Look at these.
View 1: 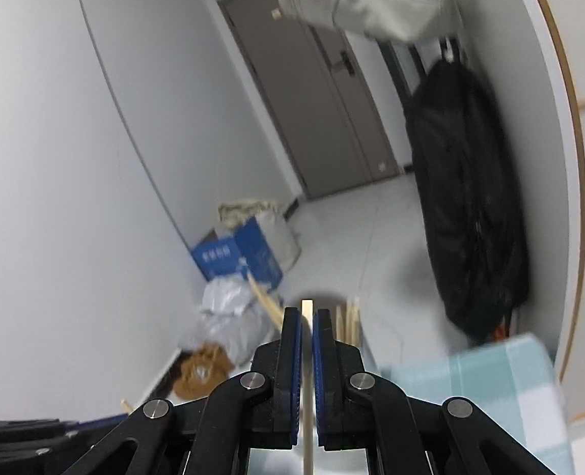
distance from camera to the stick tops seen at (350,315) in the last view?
20.8 centimeters from the camera.
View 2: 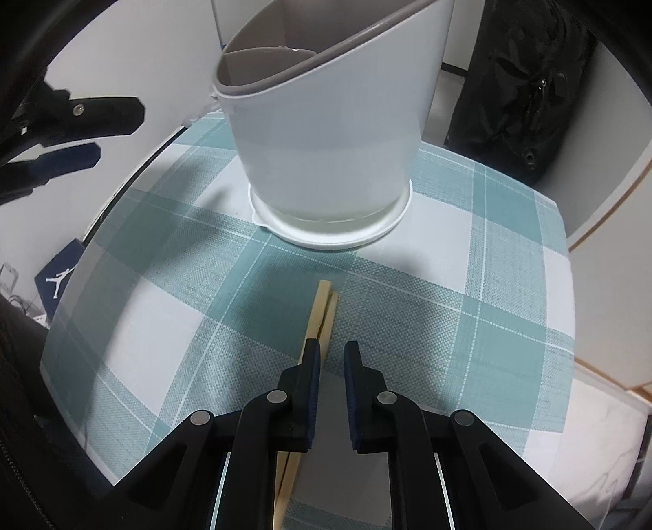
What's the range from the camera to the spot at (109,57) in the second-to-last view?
118.8 centimeters or so.
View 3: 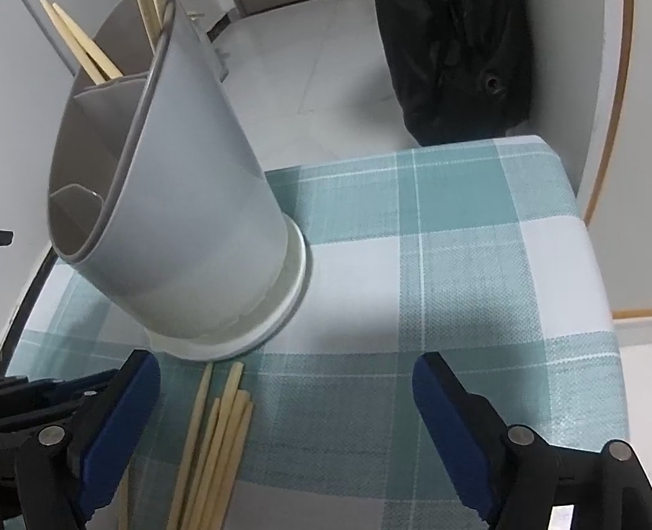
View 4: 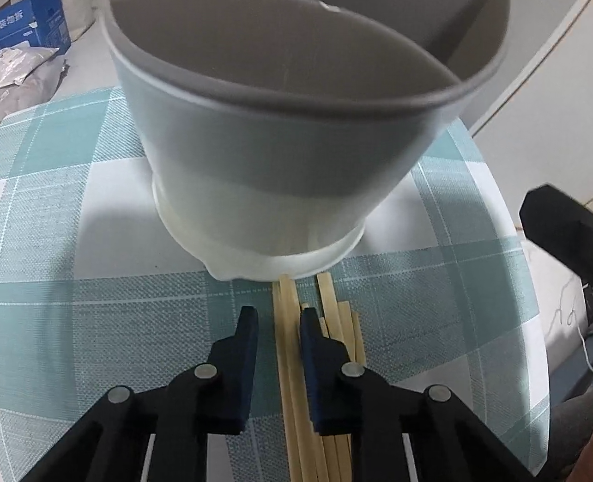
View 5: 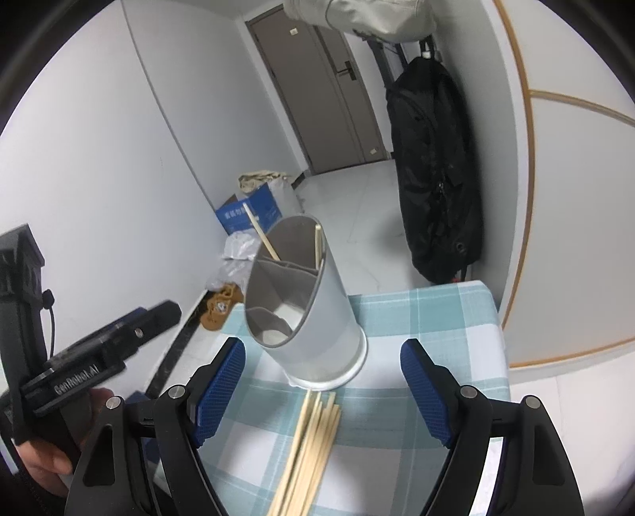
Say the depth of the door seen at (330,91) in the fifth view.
Somewhere near 185.6 centimeters.
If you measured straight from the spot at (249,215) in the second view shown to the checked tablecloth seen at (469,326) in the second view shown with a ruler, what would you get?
I get 16.5 centimeters.
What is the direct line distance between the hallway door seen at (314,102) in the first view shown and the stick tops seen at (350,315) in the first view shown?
Around 240.7 centimeters.
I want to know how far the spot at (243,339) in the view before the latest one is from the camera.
Looks like 9.7 centimeters.
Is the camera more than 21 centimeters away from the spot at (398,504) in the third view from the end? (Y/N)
N.
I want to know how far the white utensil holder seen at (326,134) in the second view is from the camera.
It's 8.1 centimeters away.
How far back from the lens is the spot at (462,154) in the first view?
The depth is 34.5 centimeters.
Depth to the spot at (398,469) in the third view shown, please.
Roughly 15.0 centimeters.
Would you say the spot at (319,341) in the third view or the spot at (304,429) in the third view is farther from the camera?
It would be the spot at (319,341) in the third view.
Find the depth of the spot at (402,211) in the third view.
About 23.6 centimeters.
